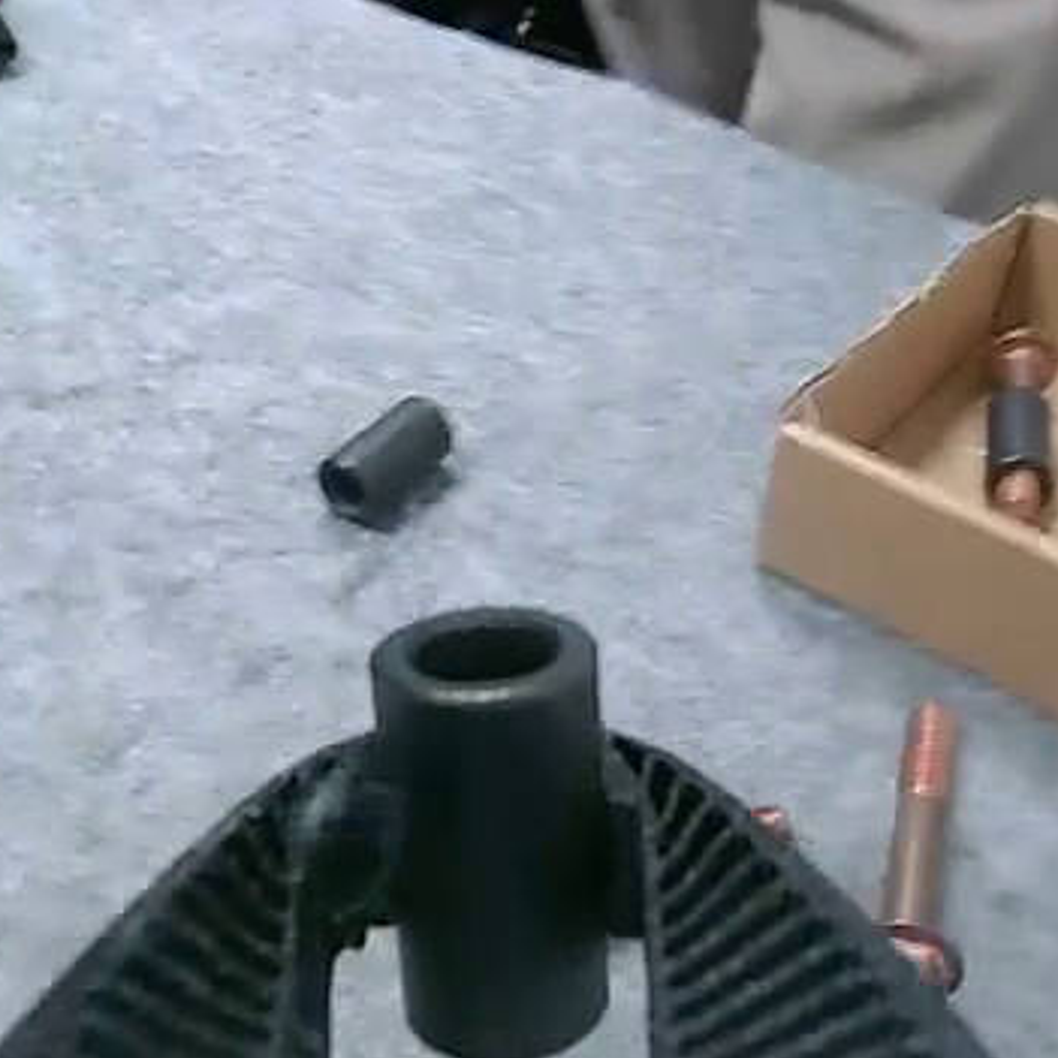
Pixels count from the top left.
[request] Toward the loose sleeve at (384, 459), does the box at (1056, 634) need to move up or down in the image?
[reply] Up
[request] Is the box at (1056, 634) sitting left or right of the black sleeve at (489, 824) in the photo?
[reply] Right
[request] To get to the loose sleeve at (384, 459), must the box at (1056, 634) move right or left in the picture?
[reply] Left
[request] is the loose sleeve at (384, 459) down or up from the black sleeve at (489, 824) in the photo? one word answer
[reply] Up
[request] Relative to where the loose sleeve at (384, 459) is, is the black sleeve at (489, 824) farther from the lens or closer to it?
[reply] Closer
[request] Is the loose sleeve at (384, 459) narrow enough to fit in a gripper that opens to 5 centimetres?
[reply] Yes
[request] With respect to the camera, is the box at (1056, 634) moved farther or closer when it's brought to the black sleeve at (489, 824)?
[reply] Closer
